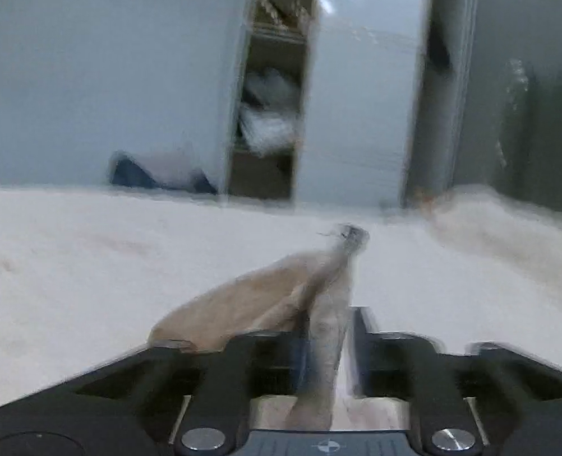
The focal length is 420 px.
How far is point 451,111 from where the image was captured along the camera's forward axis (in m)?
2.133

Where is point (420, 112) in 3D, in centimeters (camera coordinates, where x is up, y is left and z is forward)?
(63.2, -75.0, 213.0)

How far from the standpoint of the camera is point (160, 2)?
2.135m

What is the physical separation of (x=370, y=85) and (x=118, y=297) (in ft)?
5.965

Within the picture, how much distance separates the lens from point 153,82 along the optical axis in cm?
222.9

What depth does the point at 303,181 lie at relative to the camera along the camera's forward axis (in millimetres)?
2190

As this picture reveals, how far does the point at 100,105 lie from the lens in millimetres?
2224

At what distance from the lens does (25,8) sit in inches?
77.89

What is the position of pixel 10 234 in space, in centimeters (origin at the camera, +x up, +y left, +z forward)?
(-2.1, 63.9, 83.6)

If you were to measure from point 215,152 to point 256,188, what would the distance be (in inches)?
12.28

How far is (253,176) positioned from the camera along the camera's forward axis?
2.342 meters

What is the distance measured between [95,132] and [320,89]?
4.323 feet

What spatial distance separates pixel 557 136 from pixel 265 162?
4.975 ft

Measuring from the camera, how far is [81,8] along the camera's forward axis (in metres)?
2.085

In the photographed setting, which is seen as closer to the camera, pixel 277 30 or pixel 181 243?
pixel 181 243

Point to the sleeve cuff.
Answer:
[326,313]

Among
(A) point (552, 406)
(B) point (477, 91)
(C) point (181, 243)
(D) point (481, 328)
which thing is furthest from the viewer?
(B) point (477, 91)

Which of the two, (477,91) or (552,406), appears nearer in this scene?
(552,406)
